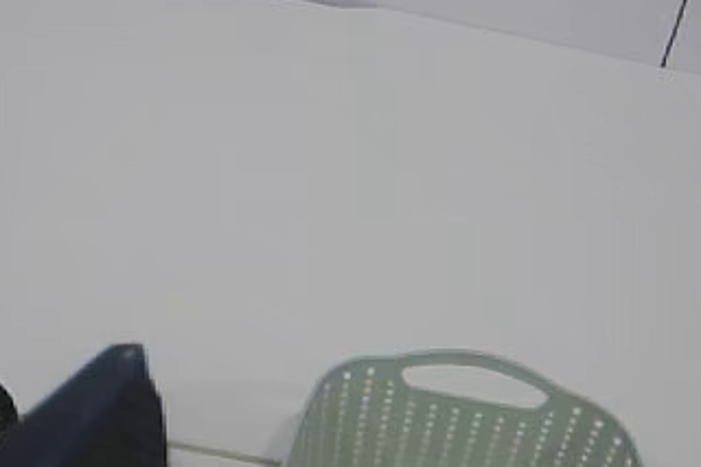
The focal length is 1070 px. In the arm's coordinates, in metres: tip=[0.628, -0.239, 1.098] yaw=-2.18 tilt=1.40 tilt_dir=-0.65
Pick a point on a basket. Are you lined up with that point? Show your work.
Basket: at (469, 450)
Going straight down, the gripper lands: below the image
Error right in the image ≈ 0.084 m
Error up in the image ≈ 0.254 m
Image right, in the arm's axes = (cos(yaw), sin(yaw)) = (cos(-2.18), sin(-2.18)) = (-0.572, -0.820)
Image up, in the arm's axes = (-sin(yaw), cos(yaw)) = (0.820, -0.572)
Move = error right * image right + error up * image up = 0.084 * (-0.572, -0.820) + 0.254 * (0.820, -0.572) = (0.160, -0.214) m
New position = tip + move = (0.628, -0.239) + (0.160, -0.214) = (0.788, -0.453) m
Length of the move = sqrt(0.160^2 + (-0.214)^2) = 0.267 m
Lined up (within 0.02 m)? 0.267 >= 0.02, so no
